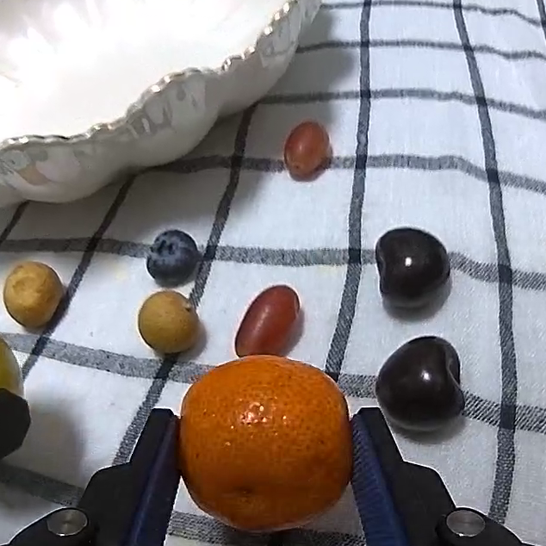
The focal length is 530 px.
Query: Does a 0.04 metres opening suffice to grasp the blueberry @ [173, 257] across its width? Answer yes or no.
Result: Yes
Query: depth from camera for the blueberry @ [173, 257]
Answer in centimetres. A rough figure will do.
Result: 20 centimetres
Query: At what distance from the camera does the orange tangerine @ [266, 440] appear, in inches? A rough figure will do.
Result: 4 inches
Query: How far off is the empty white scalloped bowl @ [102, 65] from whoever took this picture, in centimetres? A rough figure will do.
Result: 33 centimetres
